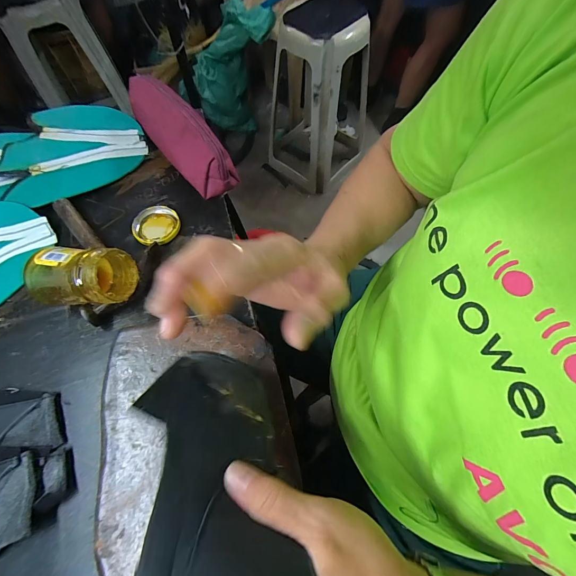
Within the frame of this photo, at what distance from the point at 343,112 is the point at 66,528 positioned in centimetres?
184.8

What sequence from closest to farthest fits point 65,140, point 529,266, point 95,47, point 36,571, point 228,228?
point 529,266
point 36,571
point 228,228
point 65,140
point 95,47

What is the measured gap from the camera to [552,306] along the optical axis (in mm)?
166

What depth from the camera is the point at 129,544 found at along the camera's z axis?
252mm

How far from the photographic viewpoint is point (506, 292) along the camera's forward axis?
7.18 inches

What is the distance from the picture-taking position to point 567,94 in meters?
0.155

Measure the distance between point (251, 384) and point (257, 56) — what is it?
1.607 m

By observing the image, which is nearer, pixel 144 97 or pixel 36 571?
pixel 36 571

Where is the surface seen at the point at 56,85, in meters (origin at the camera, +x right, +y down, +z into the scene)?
(-1.008, -0.882, 1.343)

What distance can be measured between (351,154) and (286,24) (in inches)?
22.29

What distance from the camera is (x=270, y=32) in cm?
111.8

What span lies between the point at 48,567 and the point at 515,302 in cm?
41.5

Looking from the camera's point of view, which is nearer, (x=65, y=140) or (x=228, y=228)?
(x=228, y=228)

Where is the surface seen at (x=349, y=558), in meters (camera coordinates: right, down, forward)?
(0.032, 0.141, 0.162)

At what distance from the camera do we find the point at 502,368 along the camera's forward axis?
19.1cm

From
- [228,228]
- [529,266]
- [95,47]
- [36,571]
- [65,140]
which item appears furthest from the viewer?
[95,47]

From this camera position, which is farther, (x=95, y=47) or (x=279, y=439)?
(x=95, y=47)

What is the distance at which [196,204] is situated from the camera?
1.410 feet

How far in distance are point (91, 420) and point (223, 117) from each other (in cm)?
145.3

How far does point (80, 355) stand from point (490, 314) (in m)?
0.389

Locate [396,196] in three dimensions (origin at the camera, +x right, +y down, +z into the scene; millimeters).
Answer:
(111, -95, 322)

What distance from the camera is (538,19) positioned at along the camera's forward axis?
161 mm

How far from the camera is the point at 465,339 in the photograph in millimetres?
205
